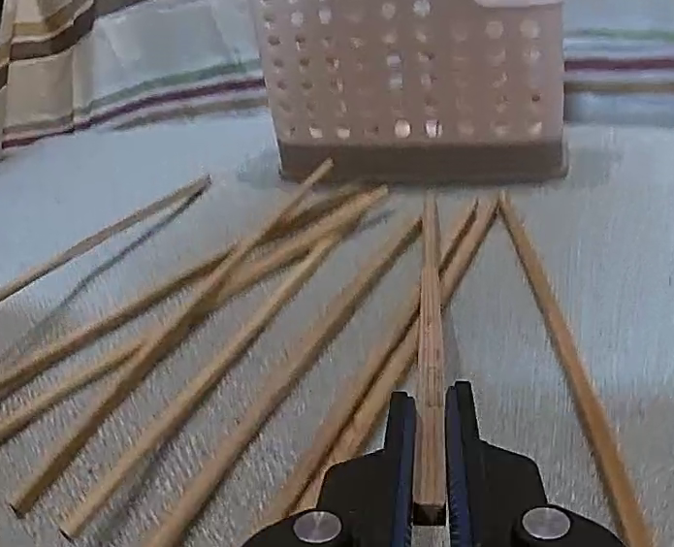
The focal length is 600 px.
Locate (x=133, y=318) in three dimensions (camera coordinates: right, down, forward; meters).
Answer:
(-0.098, 0.021, 0.272)

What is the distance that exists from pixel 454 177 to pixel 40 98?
28.06 inches

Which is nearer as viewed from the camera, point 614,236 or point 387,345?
point 387,345

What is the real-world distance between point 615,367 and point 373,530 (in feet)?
0.468

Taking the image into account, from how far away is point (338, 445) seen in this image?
17.9 centimetres

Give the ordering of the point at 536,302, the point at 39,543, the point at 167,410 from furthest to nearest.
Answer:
the point at 536,302 > the point at 167,410 > the point at 39,543

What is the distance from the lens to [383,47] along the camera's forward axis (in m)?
0.312

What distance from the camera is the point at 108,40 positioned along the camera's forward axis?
2.172 ft

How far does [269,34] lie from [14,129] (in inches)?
25.36

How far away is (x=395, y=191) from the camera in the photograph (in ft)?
1.108

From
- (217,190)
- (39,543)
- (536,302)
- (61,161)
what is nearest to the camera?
(39,543)

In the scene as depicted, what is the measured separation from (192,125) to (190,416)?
38.2 cm

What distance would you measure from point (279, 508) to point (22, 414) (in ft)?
0.421

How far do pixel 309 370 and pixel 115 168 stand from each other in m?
0.332

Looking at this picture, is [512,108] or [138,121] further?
[138,121]

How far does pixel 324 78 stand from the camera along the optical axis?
338 millimetres

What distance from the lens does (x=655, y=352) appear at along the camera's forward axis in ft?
0.620

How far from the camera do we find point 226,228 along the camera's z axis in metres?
0.335

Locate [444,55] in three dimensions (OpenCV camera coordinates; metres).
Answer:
(0.056, -0.118, 0.304)

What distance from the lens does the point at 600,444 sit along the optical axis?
15.8cm

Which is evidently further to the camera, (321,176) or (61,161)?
(61,161)

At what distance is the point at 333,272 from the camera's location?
276mm

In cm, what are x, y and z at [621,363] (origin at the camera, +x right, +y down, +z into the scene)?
(9.8, 3.2, 18.9)
